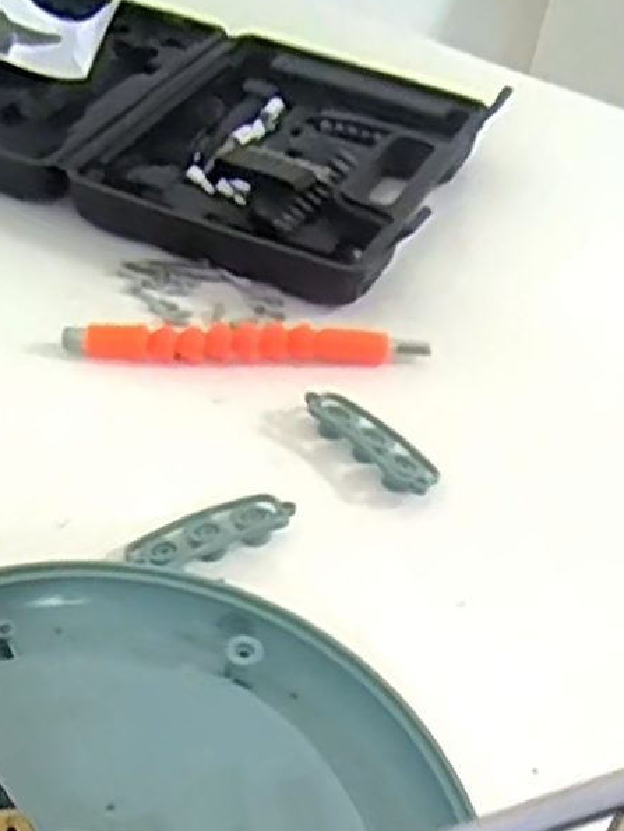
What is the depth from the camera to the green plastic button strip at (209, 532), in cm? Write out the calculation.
Edge pixels: (127, 562), (294, 504)
Real size across the view ≈ 6.9 cm
Size in pixels = √((294 - 127)² + (562 - 504)²) = 177 px
Focal length ≈ 1060 px
Depth = focal length × real size / size in pixels = 1060 × 6.9 / 177 = 41.3 cm
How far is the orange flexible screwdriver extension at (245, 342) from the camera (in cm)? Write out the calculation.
Edge pixels: (61, 342), (430, 347)
Real size across the view ≈ 17.0 cm
Size in pixels = √((430 - 61)² + (347 - 342)²) = 369 px
Depth = focal length × real size / size in pixels = 1060 × 17.0 / 369 = 48.8 cm
